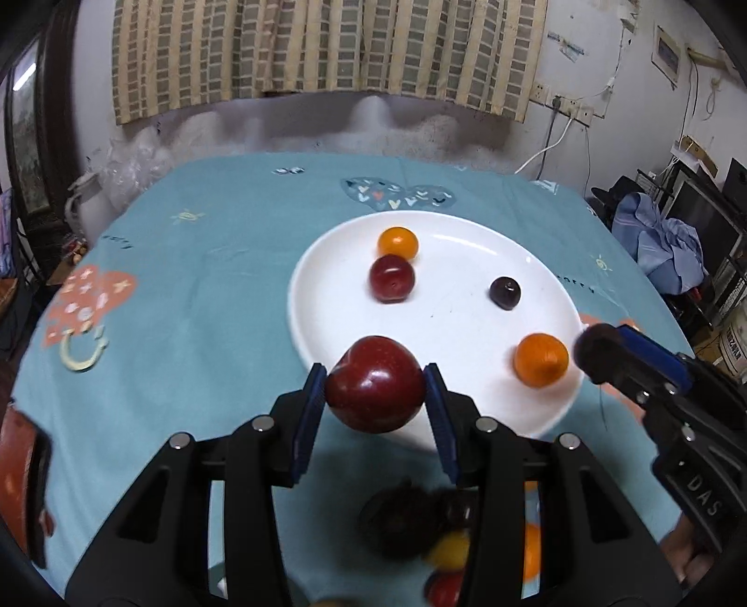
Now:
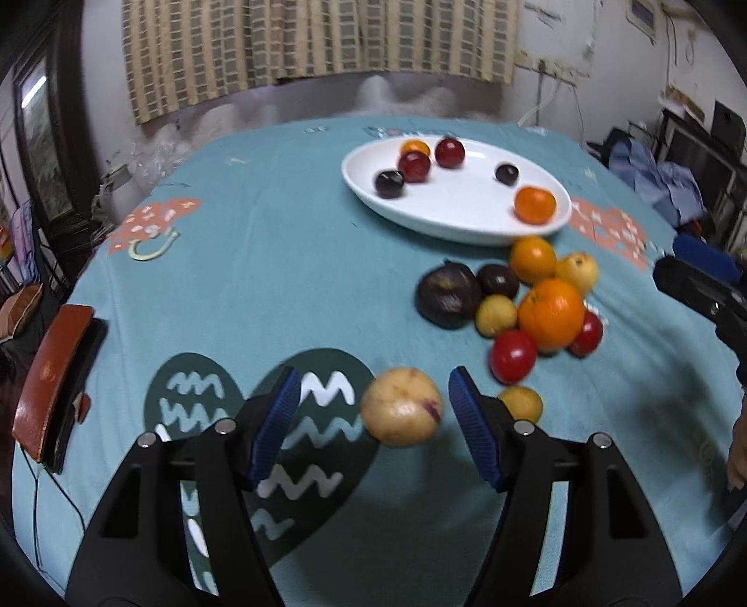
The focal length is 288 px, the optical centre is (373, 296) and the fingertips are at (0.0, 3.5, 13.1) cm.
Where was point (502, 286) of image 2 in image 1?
[464, 521]
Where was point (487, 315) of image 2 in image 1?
[436, 558]
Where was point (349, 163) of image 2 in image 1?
[309, 260]
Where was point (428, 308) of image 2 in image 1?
[372, 536]
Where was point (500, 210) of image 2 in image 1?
[494, 358]
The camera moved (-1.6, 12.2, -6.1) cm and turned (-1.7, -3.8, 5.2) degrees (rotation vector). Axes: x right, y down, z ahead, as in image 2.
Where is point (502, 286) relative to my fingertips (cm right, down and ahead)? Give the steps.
Match in image 1: (464, 521)
Lens distortion: too large to triangulate
Estimated depth ~ 17.7 cm
Right of the camera ~ 8.5 cm
Down from the camera ~ -0.6 cm
Offset = (right, down, depth) - fingertips = (8.5, -0.6, 17.7) - (0.0, 3.5, 13.1) = (8.5, -4.1, 4.6) cm
Between the fingers? no
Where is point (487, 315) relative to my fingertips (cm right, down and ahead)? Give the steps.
Match in image 1: (436, 558)
Lens distortion: too large to triangulate
Estimated depth ~ 16.6 cm
Right of the camera ~ 7.0 cm
Down from the camera ~ 1.2 cm
Offset = (right, down, depth) - fingertips = (7.0, 1.2, 16.6) - (0.0, 3.5, 13.1) = (7.0, -2.3, 3.5) cm
Between the fingers? no
